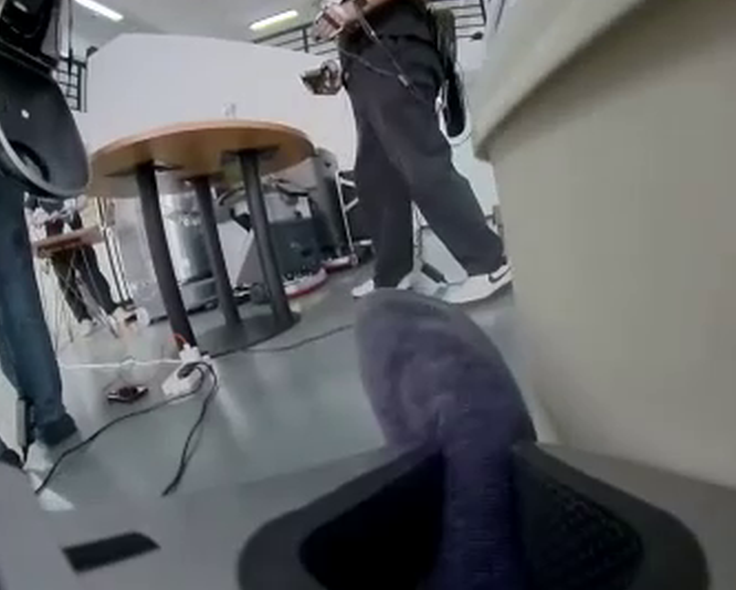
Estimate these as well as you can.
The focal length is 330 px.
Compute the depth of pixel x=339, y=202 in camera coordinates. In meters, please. 2.67
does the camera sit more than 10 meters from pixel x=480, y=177 No
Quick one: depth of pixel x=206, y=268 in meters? 2.31
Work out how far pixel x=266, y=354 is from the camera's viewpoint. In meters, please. 1.15
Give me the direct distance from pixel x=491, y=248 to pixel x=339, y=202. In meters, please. 1.78
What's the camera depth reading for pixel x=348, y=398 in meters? 0.73
